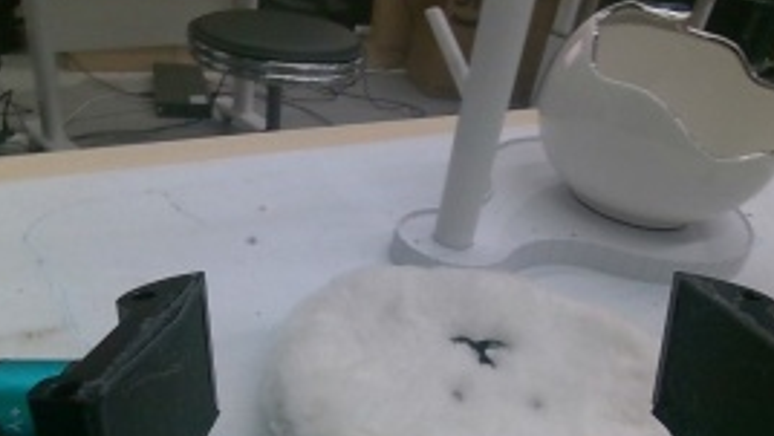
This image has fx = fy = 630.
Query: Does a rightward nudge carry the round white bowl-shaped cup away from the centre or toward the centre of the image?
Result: away from the centre
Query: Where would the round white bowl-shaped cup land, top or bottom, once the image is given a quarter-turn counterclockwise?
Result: top
